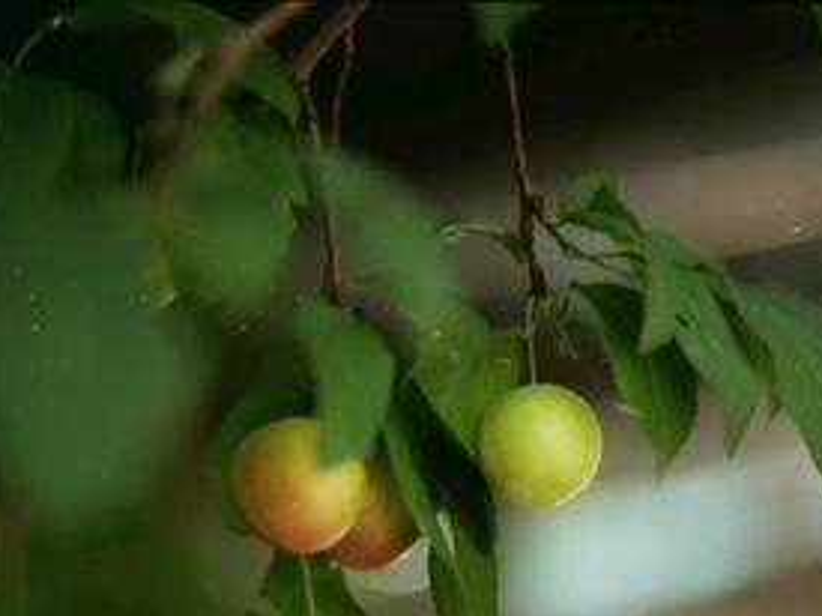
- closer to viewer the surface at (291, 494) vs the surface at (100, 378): The surface at (100, 378).
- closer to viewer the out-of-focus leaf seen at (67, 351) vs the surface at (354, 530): The out-of-focus leaf seen at (67, 351).
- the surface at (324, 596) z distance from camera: 74.2 centimetres.
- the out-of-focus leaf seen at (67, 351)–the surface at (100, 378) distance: 0.7 centimetres.
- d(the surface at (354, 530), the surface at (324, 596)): 3.0 centimetres.
